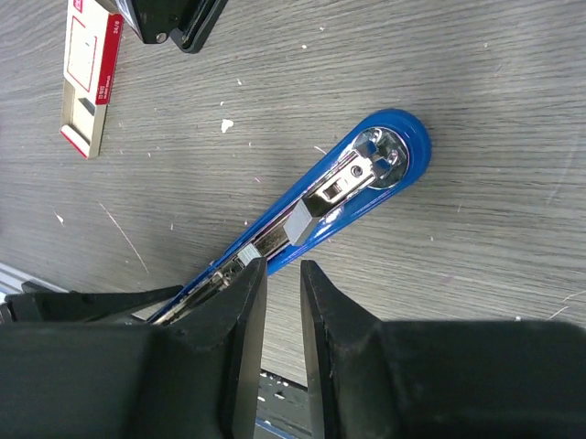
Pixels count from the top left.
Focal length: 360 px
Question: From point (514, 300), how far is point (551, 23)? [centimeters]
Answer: Approx. 11.2 cm

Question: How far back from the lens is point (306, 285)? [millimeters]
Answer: Approx. 117 mm

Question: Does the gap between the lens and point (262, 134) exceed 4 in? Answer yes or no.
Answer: Yes

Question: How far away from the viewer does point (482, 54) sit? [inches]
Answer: Approx. 5.3 in

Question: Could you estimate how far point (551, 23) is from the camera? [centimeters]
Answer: Approx. 12.3 cm

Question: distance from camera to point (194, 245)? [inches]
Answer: Approx. 10.9 in

